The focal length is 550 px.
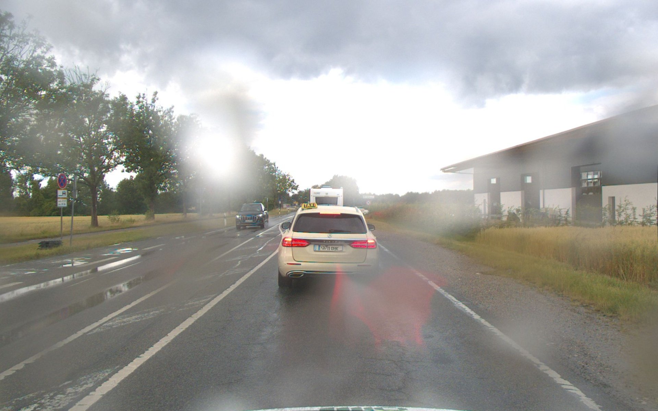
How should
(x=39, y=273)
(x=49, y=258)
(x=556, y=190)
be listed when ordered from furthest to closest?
(x=556, y=190) → (x=49, y=258) → (x=39, y=273)

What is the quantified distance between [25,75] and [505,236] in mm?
22316

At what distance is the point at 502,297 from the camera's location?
9.85 metres

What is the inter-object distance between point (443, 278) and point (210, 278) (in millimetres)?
5047

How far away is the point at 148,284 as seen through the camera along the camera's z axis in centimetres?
1081

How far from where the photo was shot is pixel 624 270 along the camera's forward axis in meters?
13.6

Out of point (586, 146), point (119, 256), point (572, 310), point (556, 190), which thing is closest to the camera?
point (572, 310)

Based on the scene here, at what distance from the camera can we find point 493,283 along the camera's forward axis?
38.6 ft

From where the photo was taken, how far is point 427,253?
18637 mm

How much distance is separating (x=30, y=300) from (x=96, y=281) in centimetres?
234

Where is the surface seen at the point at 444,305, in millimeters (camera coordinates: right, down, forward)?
(1663, 1489, 8363)

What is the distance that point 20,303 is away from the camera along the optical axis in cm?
914

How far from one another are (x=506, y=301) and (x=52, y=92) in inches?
964

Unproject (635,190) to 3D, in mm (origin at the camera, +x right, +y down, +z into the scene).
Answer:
(23487, -824, 43159)

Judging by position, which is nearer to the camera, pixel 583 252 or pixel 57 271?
pixel 57 271

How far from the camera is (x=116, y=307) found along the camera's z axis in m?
8.47

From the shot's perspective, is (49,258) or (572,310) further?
(49,258)

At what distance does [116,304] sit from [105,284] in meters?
2.56

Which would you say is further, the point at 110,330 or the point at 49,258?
the point at 49,258

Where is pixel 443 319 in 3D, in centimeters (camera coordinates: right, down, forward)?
(147, 151, 745)

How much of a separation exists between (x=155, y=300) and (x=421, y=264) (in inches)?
333

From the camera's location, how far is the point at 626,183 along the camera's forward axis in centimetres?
4436

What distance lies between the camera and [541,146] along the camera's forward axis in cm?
5463
